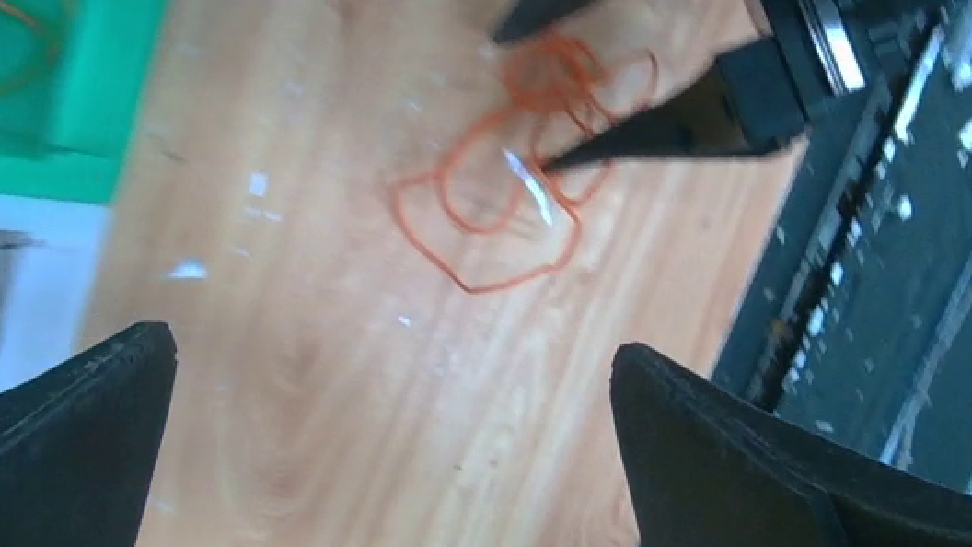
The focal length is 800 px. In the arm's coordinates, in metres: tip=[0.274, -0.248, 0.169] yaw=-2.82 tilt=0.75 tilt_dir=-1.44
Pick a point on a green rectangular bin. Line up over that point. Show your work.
Green rectangular bin: pixel (35, 142)
Spot straight below the gripper: (322, 242)
Gap right in the picture: about -0.093 m
Gap up in the picture: about 0.036 m
Picture right, in the arm's axes = (cos(yaw), sin(yaw)) = (cos(-2.82), sin(-2.82)) = (-0.949, -0.316)
Picture up, in the arm's axes = (-sin(yaw), cos(yaw)) = (0.316, -0.949)
Move = gap right * picture right + gap up * picture up = -0.093 * (-0.949, -0.316) + 0.036 * (0.316, -0.949) = (0.100, -0.005) m
Target = tip + move = (0.274, -0.248) + (0.100, -0.005) = (0.374, -0.253) m
Distance to move = sqrt(0.100^2 + (-0.005)^2) = 0.100 m
Already lined up (within 0.02 m)? 0.100 >= 0.02, so no
